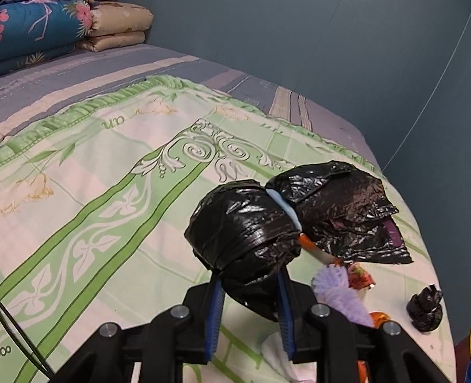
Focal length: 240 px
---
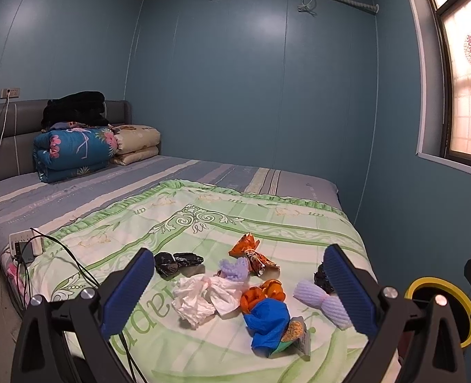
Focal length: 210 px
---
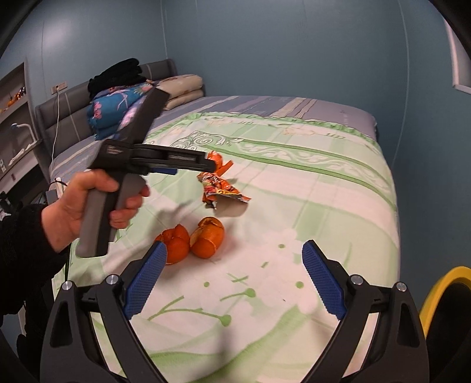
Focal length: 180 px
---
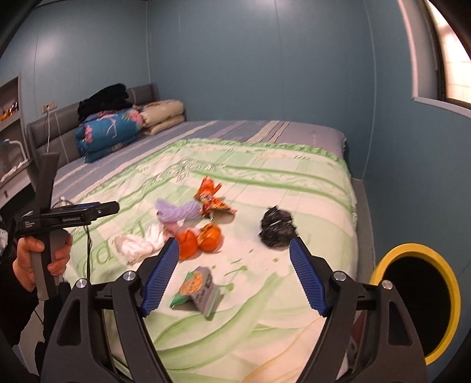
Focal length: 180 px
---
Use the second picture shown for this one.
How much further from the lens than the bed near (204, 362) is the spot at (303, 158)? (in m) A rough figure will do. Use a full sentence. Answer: Seen from the camera, the spot at (303, 158) lies further off than the bed near (204, 362) by about 1.51 metres.
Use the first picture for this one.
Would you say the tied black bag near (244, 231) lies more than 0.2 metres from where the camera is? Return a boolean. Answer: False
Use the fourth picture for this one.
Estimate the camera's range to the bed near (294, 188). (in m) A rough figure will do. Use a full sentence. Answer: The range from the camera to the bed near (294, 188) is 0.49 metres.
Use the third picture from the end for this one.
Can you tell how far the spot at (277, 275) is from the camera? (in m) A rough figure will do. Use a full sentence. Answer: The depth of the spot at (277, 275) is 0.48 metres.
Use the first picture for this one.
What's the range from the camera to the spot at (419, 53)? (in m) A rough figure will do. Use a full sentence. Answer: The spot at (419, 53) has a depth from the camera of 1.02 metres.
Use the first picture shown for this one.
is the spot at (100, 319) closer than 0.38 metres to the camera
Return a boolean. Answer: True
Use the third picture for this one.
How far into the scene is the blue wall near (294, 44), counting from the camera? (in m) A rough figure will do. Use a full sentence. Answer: Along the camera's viewing axis, the blue wall near (294, 44) is 1.08 metres out.
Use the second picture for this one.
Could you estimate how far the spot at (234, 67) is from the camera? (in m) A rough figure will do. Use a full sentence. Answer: The z-distance from the camera to the spot at (234, 67) is 1.71 metres.
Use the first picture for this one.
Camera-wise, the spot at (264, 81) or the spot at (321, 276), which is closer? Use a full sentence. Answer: Of the spot at (264, 81) and the spot at (321, 276), the one in front from the camera's view is the spot at (321, 276).
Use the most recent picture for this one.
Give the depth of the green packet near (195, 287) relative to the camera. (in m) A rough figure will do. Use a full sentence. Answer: The green packet near (195, 287) lies at roughly 0.23 metres from the camera.
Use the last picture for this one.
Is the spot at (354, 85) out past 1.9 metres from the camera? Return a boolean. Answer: False
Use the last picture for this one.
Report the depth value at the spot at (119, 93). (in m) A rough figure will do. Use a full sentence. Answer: The spot at (119, 93) lies at roughly 1.27 metres from the camera.
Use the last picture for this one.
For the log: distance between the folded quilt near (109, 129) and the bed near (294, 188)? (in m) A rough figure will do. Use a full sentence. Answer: The segment joining the folded quilt near (109, 129) and the bed near (294, 188) has a length of 1.48 metres.
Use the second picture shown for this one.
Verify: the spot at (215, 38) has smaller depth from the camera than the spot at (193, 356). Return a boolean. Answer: False
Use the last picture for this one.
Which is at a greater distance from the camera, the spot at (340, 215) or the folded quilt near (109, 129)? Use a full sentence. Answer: Of the spot at (340, 215) and the folded quilt near (109, 129), the more remote from the camera is the folded quilt near (109, 129).
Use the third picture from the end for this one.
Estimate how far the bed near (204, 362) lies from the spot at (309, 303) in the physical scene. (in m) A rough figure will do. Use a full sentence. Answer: The real-world distance between the spot at (309, 303) and the bed near (204, 362) is approximately 0.25 metres.
